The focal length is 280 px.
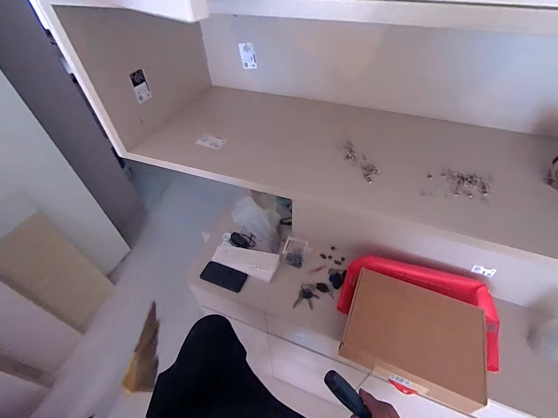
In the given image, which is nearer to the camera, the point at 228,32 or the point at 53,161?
the point at 228,32

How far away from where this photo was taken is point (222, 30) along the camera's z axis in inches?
26.56

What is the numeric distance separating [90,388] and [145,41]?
2056 mm

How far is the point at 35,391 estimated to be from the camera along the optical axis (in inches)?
49.85

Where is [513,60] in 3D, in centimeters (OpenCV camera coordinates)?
(46.8, -29.6, 55.2)

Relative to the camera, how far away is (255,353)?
4.093ft

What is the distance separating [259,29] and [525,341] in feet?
3.929

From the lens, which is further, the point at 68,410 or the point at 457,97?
the point at 68,410

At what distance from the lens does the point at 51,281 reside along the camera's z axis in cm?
166.8

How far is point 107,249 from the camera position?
6.743 feet

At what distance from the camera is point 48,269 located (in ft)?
5.385

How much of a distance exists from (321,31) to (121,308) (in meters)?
2.137

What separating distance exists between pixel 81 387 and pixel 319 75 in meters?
2.178

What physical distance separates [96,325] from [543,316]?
2322mm

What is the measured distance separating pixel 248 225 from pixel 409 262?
0.602m

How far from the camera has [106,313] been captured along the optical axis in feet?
6.303

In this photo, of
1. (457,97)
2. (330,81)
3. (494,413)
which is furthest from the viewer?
(494,413)

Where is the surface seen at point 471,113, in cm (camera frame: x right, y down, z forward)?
(43.7, -21.6, 62.8)

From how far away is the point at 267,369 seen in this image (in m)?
1.217

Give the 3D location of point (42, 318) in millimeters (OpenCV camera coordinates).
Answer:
(-1408, 652, 1652)

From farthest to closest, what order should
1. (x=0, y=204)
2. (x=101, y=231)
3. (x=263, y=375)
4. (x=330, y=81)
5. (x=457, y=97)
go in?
(x=101, y=231) → (x=0, y=204) → (x=263, y=375) → (x=330, y=81) → (x=457, y=97)

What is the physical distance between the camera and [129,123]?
587mm

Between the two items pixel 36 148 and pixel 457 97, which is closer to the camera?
pixel 457 97
